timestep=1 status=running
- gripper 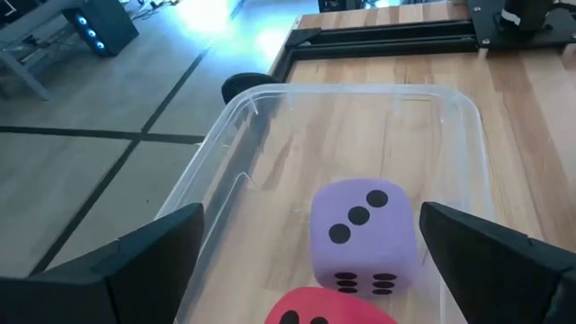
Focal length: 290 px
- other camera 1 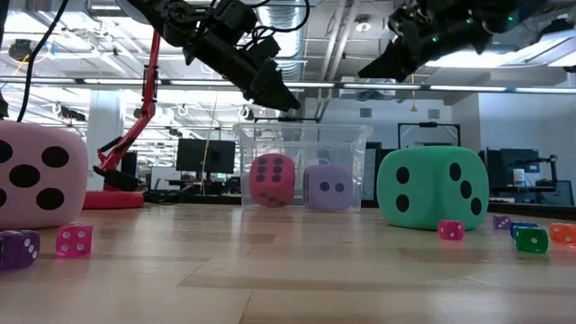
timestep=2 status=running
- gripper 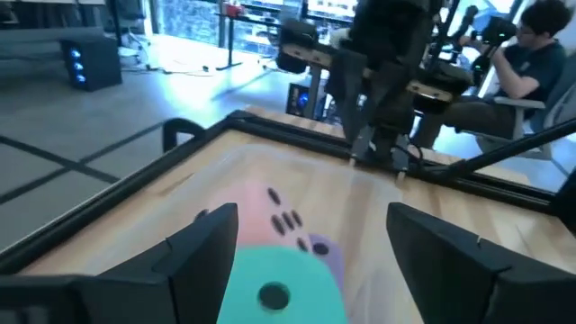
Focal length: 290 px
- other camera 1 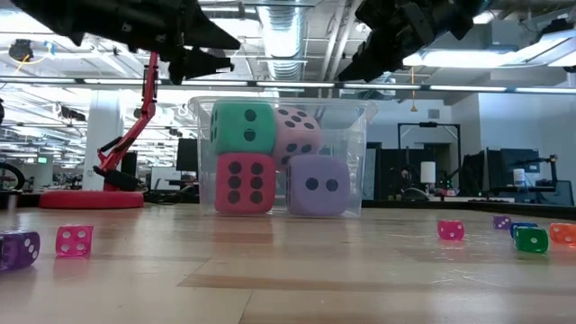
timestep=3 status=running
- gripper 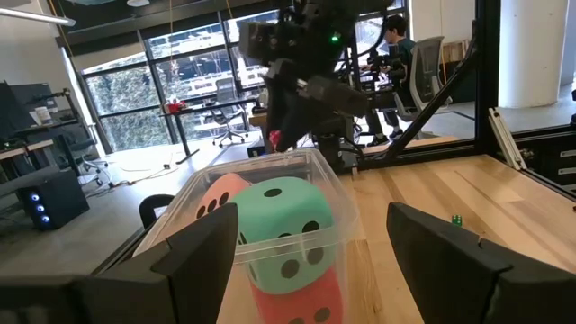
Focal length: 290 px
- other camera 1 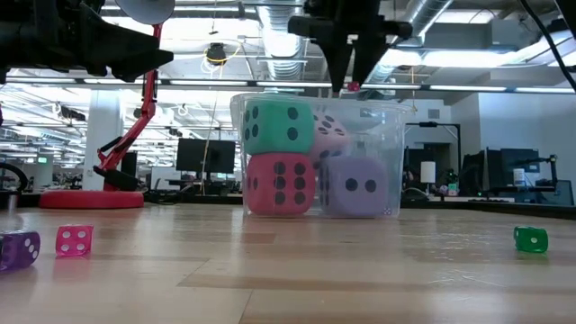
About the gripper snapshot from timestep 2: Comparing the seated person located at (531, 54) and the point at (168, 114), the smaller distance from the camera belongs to the seated person located at (531, 54).
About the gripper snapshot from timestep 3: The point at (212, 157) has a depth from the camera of 414.5 cm.
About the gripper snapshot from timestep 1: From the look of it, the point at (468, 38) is 45.8 cm from the camera.
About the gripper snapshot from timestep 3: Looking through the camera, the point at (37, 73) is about 407.3 cm away.
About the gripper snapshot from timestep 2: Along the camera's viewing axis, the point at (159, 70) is 416.3 cm out.
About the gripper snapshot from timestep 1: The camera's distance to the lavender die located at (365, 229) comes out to 21.9 cm.
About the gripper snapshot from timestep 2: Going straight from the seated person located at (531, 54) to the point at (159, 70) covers 419.4 cm.
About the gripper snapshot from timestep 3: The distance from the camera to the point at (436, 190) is 56.1 cm.
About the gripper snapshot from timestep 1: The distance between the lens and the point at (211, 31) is 292.0 cm.
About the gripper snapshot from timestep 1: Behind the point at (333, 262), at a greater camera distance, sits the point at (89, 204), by 145.0 cm.
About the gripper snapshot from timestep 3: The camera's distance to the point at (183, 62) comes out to 429.1 cm.
